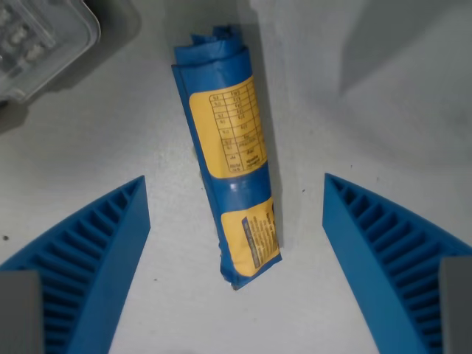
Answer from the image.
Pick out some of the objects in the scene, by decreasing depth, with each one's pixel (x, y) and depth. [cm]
1. blue rolled plastic packet: [213, 76]; 21.7 cm
2. clear plastic container: [39, 39]; 21.5 cm

